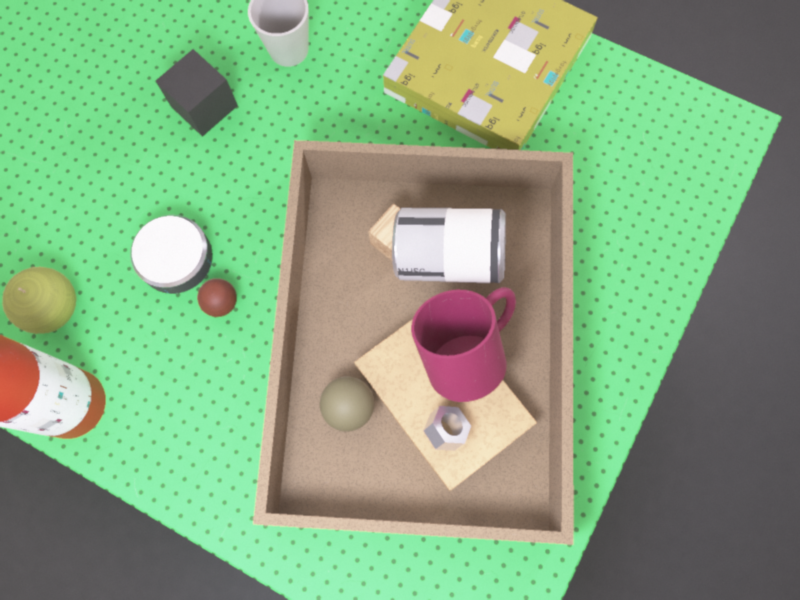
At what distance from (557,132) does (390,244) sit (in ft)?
0.836

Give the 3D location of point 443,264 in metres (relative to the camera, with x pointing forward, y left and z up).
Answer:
(0.743, -0.043, 0.035)

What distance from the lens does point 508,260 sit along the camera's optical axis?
0.852m

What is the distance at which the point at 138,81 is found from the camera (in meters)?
0.927

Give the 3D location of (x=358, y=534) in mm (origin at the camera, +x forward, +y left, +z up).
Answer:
(779, 43, -242)

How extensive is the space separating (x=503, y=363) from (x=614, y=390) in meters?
0.149

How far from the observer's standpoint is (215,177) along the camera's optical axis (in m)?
0.890

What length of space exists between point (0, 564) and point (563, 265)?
1.196 m

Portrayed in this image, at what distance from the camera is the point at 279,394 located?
75.3cm

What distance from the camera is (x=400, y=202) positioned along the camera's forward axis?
87.4 cm

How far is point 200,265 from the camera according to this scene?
827 millimetres

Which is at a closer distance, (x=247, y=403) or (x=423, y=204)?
(x=247, y=403)

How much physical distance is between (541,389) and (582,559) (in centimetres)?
68.2

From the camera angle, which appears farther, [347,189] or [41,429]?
[347,189]

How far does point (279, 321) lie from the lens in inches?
30.08

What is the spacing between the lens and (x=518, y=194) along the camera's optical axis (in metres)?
0.874

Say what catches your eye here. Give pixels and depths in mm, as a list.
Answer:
- can (171, 254): 828 mm
- box (489, 64): 878 mm
